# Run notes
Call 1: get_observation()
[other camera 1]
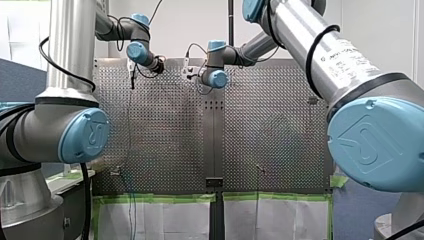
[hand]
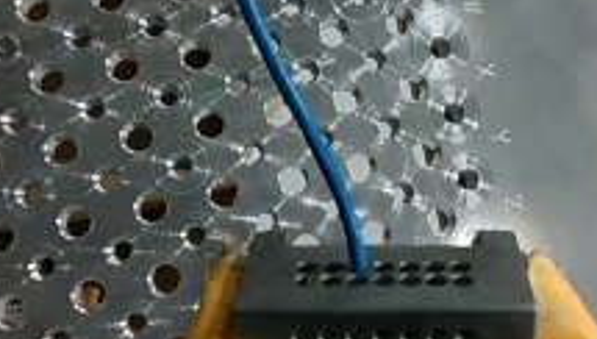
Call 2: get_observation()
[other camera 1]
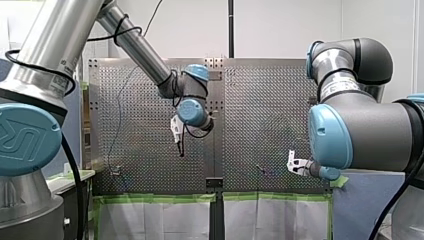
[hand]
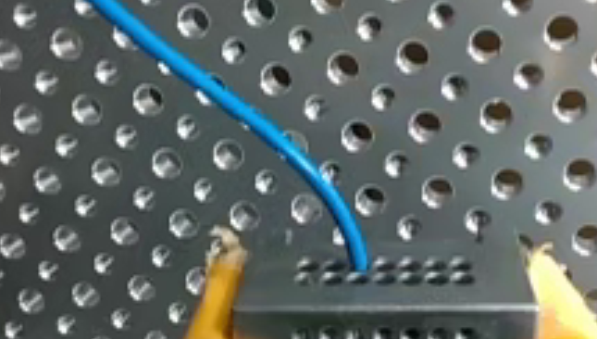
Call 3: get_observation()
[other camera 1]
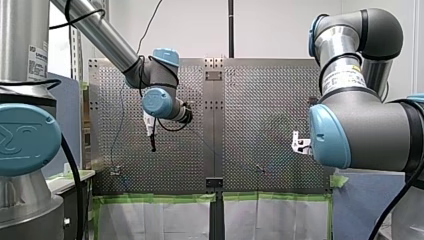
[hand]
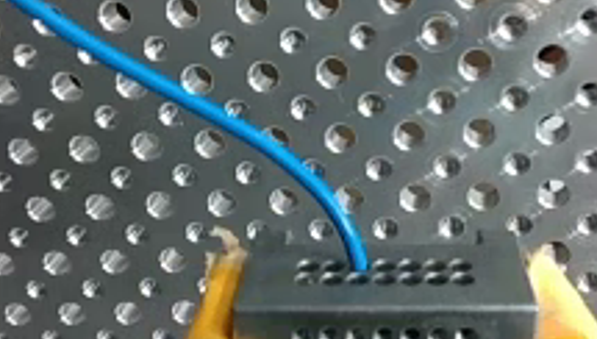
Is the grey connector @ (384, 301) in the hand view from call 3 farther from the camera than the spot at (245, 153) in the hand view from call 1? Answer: No
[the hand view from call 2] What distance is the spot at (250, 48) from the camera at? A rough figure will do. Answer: 24 centimetres
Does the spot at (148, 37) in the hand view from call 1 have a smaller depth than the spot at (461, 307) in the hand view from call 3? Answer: No
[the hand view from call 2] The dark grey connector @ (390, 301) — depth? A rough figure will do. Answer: 12 centimetres
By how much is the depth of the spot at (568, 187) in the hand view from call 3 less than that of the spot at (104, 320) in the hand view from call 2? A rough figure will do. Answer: 5 centimetres
